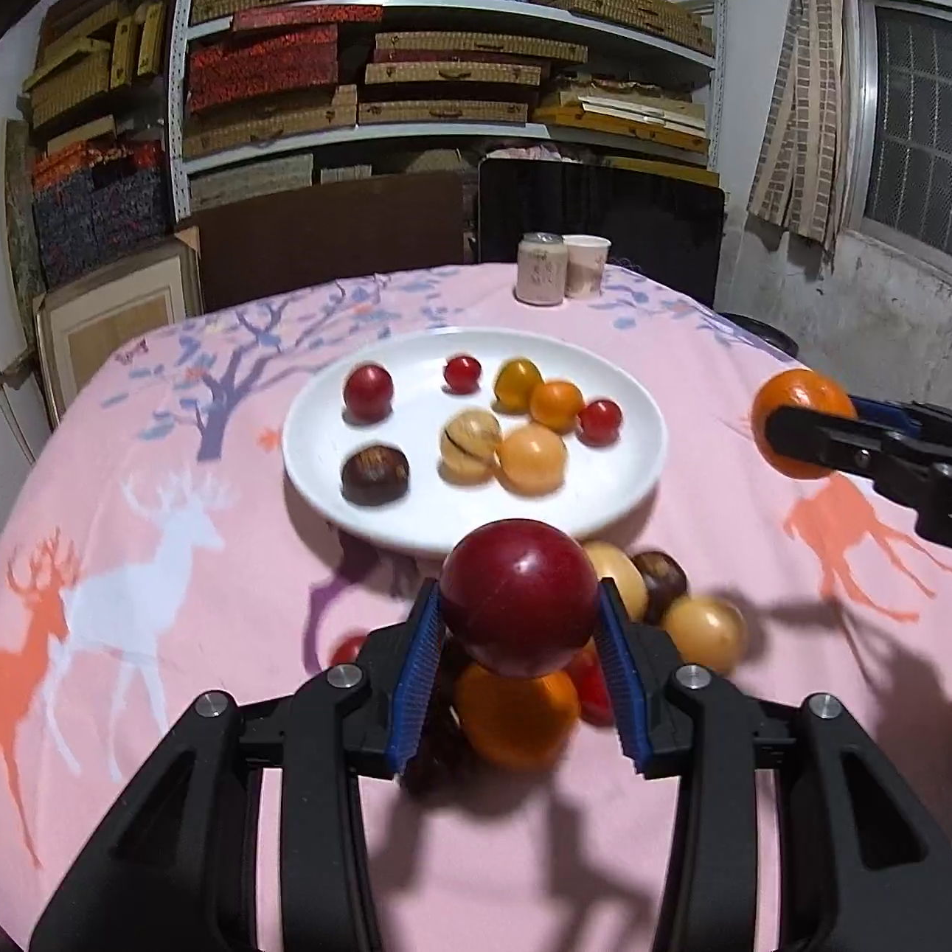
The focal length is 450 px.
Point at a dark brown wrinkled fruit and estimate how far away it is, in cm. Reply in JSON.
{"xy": [374, 477], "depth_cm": 24.7}
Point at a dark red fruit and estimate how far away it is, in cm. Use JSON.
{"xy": [369, 384], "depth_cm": 30.3}
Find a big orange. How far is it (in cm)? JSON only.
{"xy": [517, 723], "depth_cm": 14.0}
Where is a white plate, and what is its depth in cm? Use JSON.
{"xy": [607, 481], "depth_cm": 28.4}
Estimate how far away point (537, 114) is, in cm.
114.3
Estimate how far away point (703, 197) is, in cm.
138.7
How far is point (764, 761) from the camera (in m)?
0.06
